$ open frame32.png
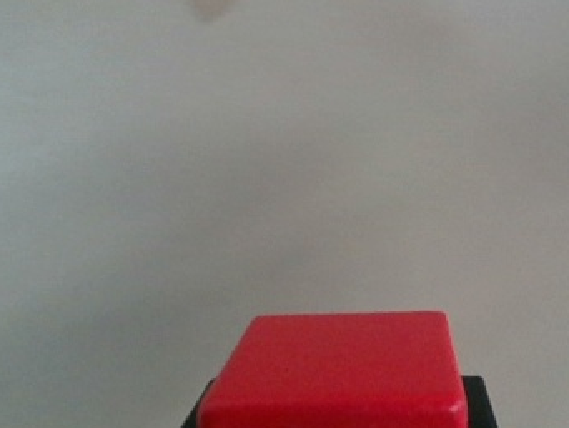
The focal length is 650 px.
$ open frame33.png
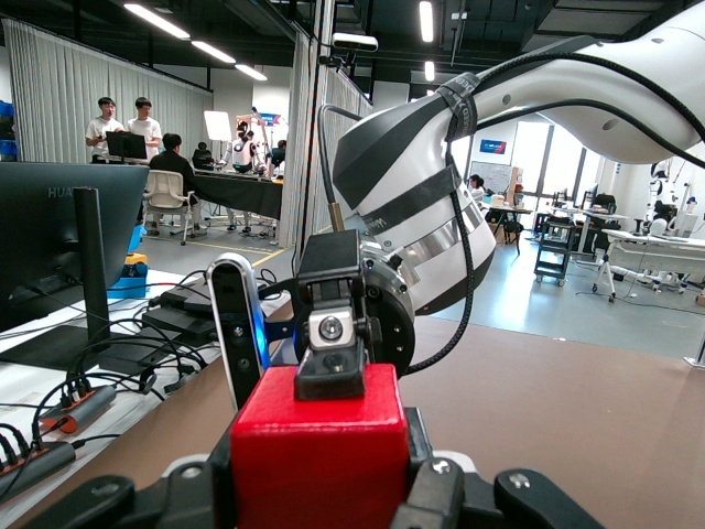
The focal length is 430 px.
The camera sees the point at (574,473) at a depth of six hundred seventy-one millimetres.
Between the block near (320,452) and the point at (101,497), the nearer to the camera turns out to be the point at (101,497).
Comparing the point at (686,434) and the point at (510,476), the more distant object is the point at (686,434).
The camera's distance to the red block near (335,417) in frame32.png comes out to one hundred twenty-four millimetres.
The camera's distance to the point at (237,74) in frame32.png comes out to three hundred fifty millimetres.
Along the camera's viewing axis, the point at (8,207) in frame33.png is seven hundred twenty-five millimetres out.
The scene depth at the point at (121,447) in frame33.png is six hundred twenty-five millimetres.
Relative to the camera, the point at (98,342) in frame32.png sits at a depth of four hundred four millimetres.
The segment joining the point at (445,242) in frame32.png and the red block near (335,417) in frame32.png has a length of two hundred sixty-one millimetres.
